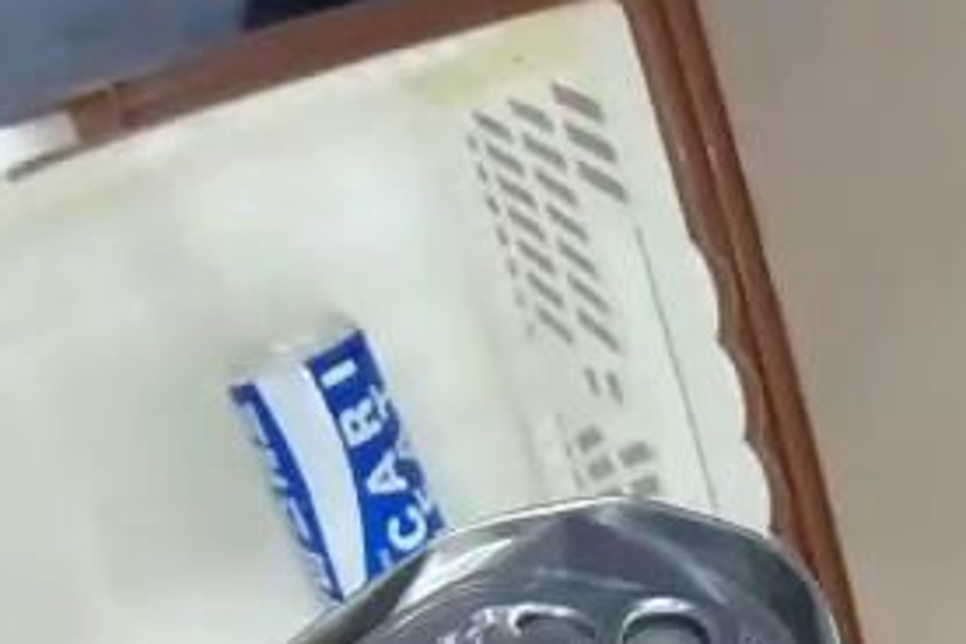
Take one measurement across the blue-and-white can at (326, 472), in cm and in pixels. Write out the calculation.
True size ≈ 5.0 cm
Edges: (276, 495), (404, 437)
Size in pixels = √((404 − 276)² + (495 − 437)²) = 141 px
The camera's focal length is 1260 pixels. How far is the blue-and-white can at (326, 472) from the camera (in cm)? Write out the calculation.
Distance from the camera = focal length × true size ÷ size in pixels = 1260 × 5.0 ÷ 141 = 44.7 cm
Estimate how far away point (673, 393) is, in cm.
35.9
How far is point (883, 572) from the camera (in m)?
0.605
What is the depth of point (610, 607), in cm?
10.9
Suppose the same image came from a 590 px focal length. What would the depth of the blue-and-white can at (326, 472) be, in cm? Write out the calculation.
Distance from the camera = focal length × true size ÷ size in pixels = 590 × 5.0 ÷ 141 = 20.9 cm
